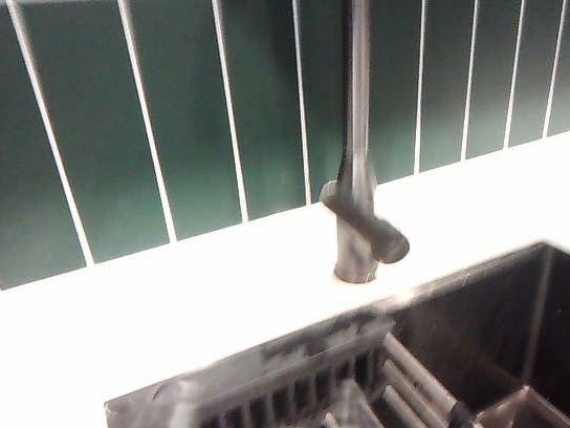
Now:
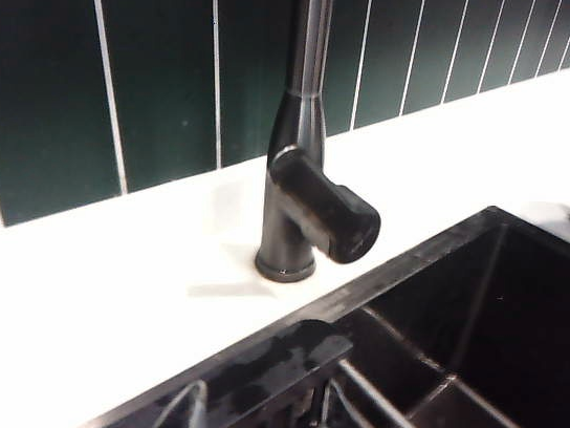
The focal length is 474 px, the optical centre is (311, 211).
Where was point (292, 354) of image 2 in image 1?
[350, 324]
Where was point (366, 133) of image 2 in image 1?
[430, 176]
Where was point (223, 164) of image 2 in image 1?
[312, 201]
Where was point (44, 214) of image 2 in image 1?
[199, 234]
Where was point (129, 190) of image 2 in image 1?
[249, 219]
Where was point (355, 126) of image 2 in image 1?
[420, 170]
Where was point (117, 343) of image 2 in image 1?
[239, 316]
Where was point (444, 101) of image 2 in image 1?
[508, 146]
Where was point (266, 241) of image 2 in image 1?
[340, 254]
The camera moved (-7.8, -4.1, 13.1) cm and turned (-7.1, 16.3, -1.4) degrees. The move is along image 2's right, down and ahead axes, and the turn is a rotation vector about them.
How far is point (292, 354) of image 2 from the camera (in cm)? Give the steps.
Same point in image 1: (350, 324)
Lens distortion: small
Corrected for the turn = (350, 324) rotated by (7.1, -16.3, 1.4) degrees = (212, 264)
Disparity in y = 264 - 354 = -90 px
Pixels from centre = 264 - 211 = 53 px
Depth = (focal length * move down - pixels from centre * move ahead) / disparity = (474 * (-4.1) - 53 * 13.1) / (-90) = (-1943.4 - 694.3) / (-90) = -2637.7 / (-90) = 29.3 cm
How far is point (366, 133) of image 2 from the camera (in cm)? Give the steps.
Same point in image 1: (430, 176)
Lens distortion: small
Corrected for the turn = (430, 176) rotated by (7.1, -16.3, 1.4) degrees = (295, 119)
Disparity in x = 295 - 366 = -71 px
Pixels from centre = 295 - 311 = -16 px
Depth = (focal length * move right - pixels from centre * move ahead) / disparity = (474 * (-7.8) - (-16) * 13.1) / (-71) = (-3697.2 - (-209.6)) / (-71) = -3487.6 / (-71) = 49.1 cm
